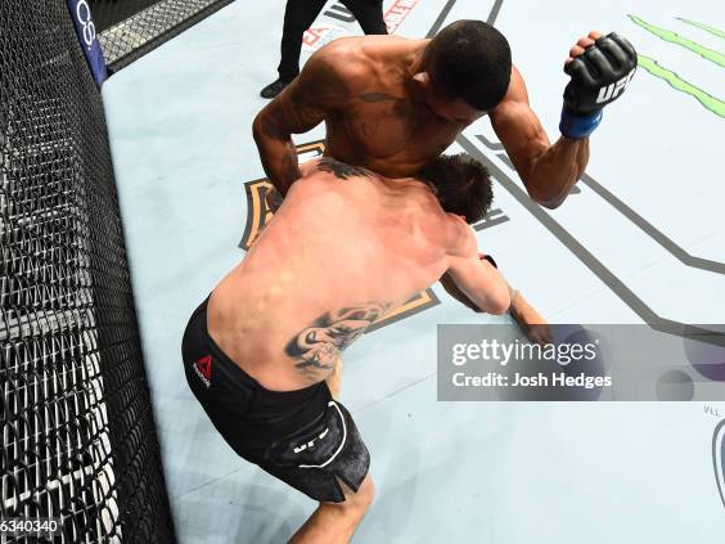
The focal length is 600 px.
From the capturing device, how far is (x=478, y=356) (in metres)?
2.11

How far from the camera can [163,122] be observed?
3249 millimetres

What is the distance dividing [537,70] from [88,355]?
2805 millimetres

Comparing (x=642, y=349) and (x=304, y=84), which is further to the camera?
(x=642, y=349)

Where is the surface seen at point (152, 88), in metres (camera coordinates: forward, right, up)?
(3.49, -1.23, 1.07)

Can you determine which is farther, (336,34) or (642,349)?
(336,34)

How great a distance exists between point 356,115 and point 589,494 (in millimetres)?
1278

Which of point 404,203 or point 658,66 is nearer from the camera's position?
point 404,203

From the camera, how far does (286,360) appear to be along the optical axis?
4.07 feet

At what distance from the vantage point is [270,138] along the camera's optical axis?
5.21ft

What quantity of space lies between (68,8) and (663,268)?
3.15 meters

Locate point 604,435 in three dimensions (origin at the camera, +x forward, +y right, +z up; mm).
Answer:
(1877, 766, -516)

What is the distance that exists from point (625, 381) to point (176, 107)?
2671 millimetres

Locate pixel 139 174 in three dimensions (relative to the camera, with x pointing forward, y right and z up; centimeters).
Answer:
(294, -110, 48)

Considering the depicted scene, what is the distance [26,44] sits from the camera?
2109mm

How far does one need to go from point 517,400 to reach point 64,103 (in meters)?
2.08

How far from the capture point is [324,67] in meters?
1.36

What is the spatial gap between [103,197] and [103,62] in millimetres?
1404

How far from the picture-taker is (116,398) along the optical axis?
1.75 m

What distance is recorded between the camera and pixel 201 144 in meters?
3.08

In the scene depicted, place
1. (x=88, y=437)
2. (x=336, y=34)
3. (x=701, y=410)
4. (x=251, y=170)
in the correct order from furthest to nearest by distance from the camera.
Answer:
(x=336, y=34)
(x=251, y=170)
(x=701, y=410)
(x=88, y=437)

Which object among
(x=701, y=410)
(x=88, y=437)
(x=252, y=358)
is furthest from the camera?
(x=701, y=410)

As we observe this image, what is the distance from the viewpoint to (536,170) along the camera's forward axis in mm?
1316
